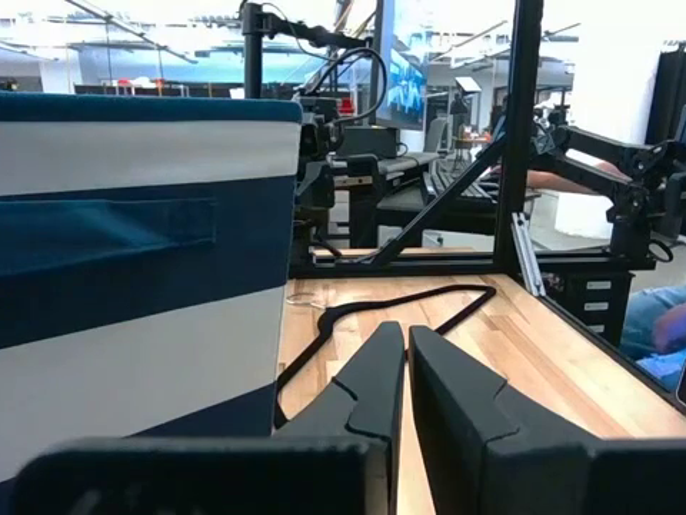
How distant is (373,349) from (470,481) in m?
0.031

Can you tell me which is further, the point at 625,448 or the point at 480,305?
the point at 480,305

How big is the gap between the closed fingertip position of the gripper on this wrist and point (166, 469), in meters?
0.078

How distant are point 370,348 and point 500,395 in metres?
0.028

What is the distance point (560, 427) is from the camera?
59 millimetres

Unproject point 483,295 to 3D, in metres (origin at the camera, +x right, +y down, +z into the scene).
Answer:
(0.181, 0.049, 0.588)

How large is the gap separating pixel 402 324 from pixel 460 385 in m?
0.458

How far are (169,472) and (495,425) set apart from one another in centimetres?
4.2

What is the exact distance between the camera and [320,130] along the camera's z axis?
0.534 m

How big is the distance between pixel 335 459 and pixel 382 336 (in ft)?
0.202

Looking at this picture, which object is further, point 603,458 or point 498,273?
point 498,273

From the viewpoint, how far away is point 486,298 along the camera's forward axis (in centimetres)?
58.2

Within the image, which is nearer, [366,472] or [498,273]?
[366,472]

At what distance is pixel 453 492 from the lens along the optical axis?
7.1 centimetres

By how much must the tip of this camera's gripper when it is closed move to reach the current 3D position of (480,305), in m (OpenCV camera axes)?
(0.156, 0.039, 0.456)

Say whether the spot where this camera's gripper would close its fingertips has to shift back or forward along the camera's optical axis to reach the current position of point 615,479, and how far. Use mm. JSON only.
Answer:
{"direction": "back", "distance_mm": 74}

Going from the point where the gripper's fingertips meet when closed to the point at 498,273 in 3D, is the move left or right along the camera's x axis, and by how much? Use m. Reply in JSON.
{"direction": "right", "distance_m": 0.216}

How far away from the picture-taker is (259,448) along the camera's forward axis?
36 millimetres

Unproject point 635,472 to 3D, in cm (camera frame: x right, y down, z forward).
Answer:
(2.3, 1.7, 3.4)

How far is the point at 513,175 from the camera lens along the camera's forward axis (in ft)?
2.226

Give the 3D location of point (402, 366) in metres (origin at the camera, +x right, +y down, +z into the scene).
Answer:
(0.011, 0.020, 0.083)

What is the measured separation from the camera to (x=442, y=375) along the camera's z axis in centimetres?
7.8

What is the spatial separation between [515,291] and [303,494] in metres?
0.613

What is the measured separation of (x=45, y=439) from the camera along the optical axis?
15.0cm

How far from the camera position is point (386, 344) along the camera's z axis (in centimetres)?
9.2
